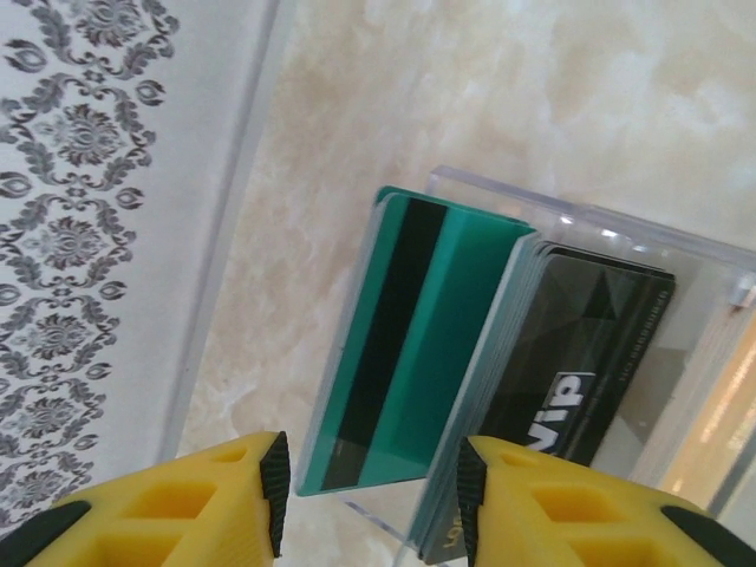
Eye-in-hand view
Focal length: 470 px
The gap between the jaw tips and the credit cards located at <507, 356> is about four centimetres.
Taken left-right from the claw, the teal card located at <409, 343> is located one centimetre right.
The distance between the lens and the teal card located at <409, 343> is twelve centimetres.
